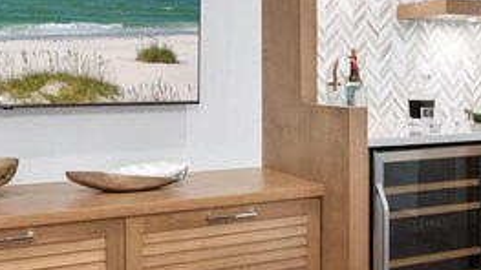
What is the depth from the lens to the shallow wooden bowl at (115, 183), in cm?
207.8
